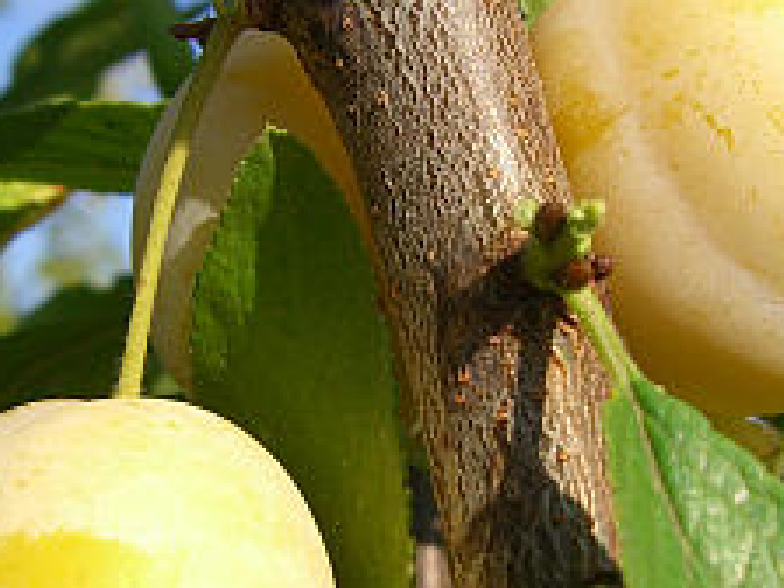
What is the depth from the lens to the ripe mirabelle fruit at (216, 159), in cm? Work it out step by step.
Edges: (267, 32), (182, 382)
True span across the view ≈ 3.0 cm
Span in the image = √((267 - 182)² + (382 - 32)²) = 360 px
Focal length ≈ 1450 px
Depth = focal length × true span / span in the image = 1450 × 3.0 / 360 = 12.1 cm
